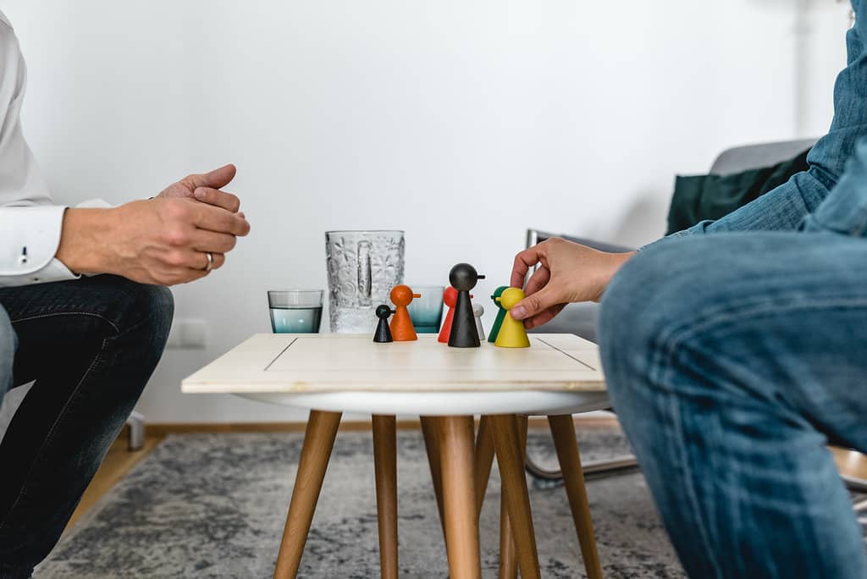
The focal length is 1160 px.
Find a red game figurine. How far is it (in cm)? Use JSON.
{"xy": [450, 316], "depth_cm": 159.6}
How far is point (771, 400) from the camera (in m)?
1.014
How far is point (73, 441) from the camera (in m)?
1.555
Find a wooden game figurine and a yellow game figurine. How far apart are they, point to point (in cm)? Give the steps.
Wooden game figurine: pixel (464, 306), depth ≈ 152.5 cm
Yellow game figurine: pixel (510, 323), depth ≈ 152.6 cm
Offset in the image plane ≈ 6.5 cm
Depth offset = 152.6 − 152.5 = 0.1 cm
Distance = √(offset in the image plane² + depth offset²) = √(6.5² + 0.1²) = 6.5 cm
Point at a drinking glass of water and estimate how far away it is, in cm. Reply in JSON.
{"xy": [295, 311], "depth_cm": 170.4}
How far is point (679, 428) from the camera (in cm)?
102.8
